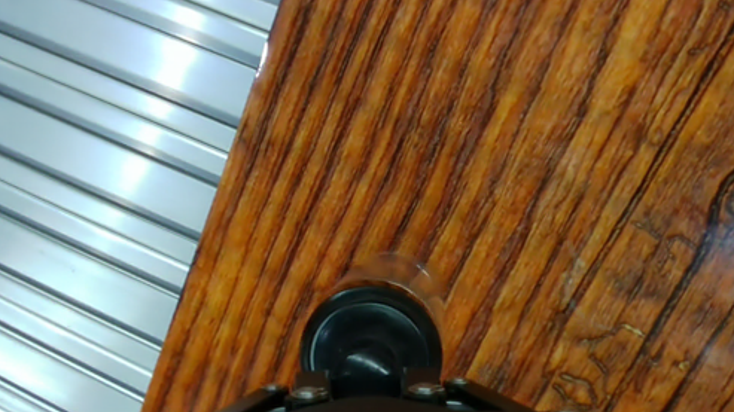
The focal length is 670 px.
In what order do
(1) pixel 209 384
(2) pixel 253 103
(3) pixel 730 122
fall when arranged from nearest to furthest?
(3) pixel 730 122 < (2) pixel 253 103 < (1) pixel 209 384

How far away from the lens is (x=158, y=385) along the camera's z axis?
455 mm

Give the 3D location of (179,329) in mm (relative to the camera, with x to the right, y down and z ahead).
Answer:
(-124, 82, 447)

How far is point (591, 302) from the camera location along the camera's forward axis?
0.384 m

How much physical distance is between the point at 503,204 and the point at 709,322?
0.128 meters

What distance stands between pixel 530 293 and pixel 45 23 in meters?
0.356

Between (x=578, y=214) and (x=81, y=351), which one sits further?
(x=81, y=351)

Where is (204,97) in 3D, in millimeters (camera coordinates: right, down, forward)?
(-103, -69, 427)

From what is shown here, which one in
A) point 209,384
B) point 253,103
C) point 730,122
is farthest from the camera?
point 209,384

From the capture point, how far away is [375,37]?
396 mm

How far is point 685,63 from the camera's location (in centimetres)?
35.9

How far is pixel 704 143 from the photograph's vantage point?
0.361 meters

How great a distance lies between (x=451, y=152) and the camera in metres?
0.393

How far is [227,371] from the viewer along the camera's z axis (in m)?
0.442

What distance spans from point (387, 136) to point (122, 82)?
0.180 m

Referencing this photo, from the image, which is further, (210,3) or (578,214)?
(210,3)

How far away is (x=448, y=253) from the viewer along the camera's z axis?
0.400 m

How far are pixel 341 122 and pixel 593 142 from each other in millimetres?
146

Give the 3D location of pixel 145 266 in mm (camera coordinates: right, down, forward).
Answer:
(-148, 41, 450)

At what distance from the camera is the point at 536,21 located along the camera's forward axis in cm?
37.4

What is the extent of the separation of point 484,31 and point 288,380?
0.247 m

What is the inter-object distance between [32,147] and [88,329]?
13.0 cm

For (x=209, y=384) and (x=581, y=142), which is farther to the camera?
(x=209, y=384)
